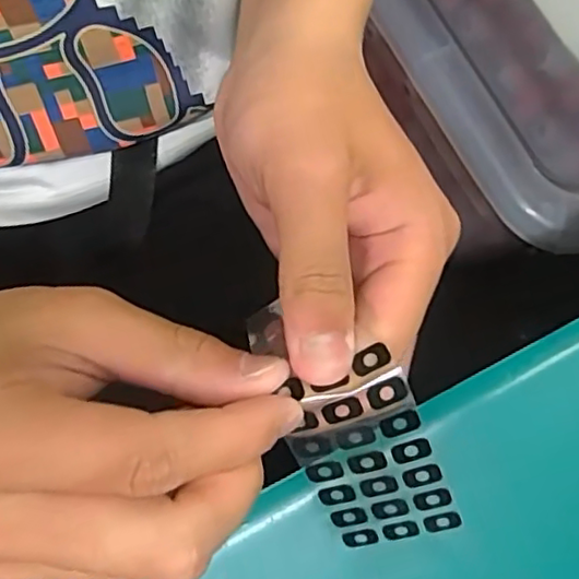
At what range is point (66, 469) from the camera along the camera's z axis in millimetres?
156

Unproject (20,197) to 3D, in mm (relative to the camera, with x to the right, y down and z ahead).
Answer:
(-143, -49, 355)

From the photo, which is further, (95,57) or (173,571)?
(95,57)

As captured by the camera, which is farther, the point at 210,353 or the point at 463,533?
the point at 463,533

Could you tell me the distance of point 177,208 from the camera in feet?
1.239

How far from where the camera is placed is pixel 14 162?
13.33 inches

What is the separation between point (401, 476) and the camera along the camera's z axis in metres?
0.206

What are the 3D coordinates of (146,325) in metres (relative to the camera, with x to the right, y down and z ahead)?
(-0.041, 0.010, 0.193)

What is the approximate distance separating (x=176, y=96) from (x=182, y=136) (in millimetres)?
34

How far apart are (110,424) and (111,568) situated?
0.033m

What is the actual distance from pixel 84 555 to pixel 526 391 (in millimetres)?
182

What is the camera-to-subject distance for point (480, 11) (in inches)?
23.43

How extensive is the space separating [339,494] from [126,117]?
214 mm

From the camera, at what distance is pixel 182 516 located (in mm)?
163

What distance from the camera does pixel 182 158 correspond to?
14.77 inches

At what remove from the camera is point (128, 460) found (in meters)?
0.158

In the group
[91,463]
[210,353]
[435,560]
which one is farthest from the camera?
[435,560]

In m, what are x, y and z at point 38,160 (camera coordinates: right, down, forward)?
(-0.126, -0.065, 0.337)

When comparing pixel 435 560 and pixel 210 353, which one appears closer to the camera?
pixel 210 353

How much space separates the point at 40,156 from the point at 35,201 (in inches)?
1.15

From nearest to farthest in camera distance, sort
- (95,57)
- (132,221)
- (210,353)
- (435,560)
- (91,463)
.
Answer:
(91,463)
(210,353)
(435,560)
(95,57)
(132,221)

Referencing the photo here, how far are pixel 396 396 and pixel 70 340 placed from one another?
9.2 centimetres

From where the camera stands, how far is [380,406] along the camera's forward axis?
192 millimetres
